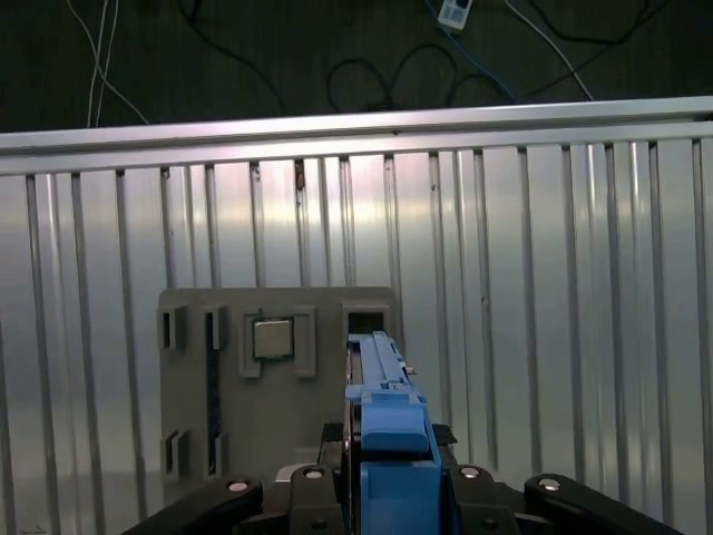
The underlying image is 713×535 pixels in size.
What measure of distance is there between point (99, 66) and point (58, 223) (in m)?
1.089

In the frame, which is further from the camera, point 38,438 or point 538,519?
point 38,438

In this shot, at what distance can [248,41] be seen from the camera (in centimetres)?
121.7

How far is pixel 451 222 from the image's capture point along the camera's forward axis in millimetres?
395

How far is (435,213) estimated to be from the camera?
15.67 inches

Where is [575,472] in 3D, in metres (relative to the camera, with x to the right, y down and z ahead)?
(0.201, 0.181, 0.399)

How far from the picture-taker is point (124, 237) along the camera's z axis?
1.290 feet

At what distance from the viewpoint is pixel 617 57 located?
1236mm

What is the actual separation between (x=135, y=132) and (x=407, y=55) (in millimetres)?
1022

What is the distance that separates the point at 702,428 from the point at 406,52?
1130 millimetres

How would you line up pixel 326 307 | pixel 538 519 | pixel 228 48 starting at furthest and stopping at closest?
pixel 228 48, pixel 326 307, pixel 538 519

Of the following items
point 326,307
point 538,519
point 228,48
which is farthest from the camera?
point 228,48

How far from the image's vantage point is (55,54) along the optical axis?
1.228m

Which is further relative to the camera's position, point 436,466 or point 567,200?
point 567,200

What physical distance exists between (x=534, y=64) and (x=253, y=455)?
50.22 inches

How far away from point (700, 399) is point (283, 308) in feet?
1.271

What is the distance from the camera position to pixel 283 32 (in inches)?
47.91

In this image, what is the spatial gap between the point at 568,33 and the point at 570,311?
46.07 inches

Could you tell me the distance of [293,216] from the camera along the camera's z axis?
392mm

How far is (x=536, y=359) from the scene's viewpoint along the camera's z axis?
39.7cm

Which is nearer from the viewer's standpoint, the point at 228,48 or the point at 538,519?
the point at 538,519

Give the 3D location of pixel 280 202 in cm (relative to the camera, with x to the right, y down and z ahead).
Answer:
(-6.6, -6.4, 39.2)

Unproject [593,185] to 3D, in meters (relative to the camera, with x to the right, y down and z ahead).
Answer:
(0.215, -0.080, 0.395)
